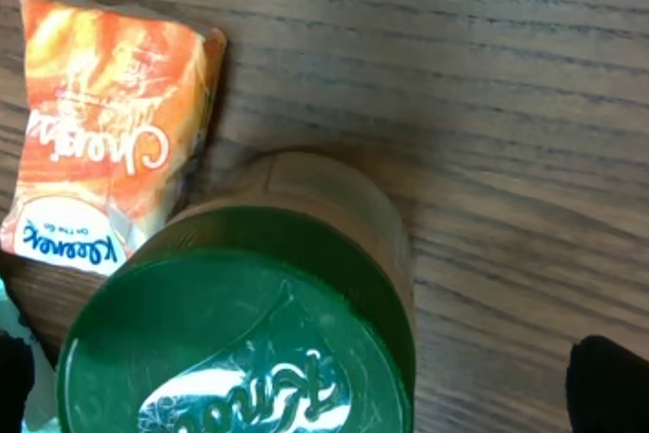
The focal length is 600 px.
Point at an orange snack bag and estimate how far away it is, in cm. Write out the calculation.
Position in the image: (121, 66)
Opposite edges: (93, 270), (124, 13)
Span in the image = √((124 − 93)² + (270 − 13)²) = 259 px
True span ≈ 7.1 cm
Distance = focal length × true span ÷ span in the image = 600 × 7.1 ÷ 259 = 16.4 cm
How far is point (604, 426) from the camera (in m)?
0.084
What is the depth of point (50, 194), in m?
0.160
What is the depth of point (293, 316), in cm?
9.9
